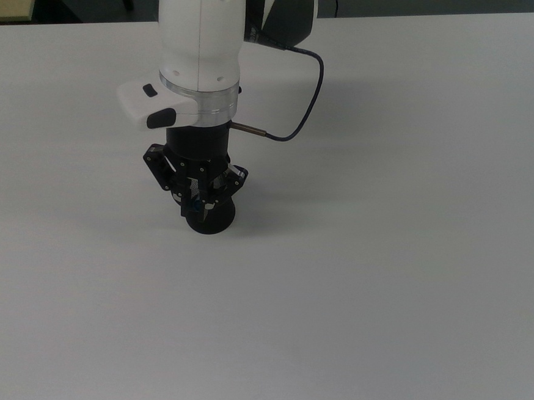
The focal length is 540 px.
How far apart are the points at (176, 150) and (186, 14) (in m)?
0.177
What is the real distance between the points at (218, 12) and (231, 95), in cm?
10.2
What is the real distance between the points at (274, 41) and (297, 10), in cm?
5.1
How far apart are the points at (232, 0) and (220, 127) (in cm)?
15.6
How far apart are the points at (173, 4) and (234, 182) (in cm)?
23.8
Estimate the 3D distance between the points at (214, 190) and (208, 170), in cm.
4.9
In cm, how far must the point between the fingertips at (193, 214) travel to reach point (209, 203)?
4.4
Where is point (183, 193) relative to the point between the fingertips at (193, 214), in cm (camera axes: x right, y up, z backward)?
-0.5, 2.7, 3.5
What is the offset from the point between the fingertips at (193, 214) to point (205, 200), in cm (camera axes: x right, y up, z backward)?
2.6, 1.8, 4.0
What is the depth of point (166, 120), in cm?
59.1
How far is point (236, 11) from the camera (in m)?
0.538
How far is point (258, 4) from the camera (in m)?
0.608
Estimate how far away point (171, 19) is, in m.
0.537
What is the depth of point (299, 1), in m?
0.612
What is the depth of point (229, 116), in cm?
62.7
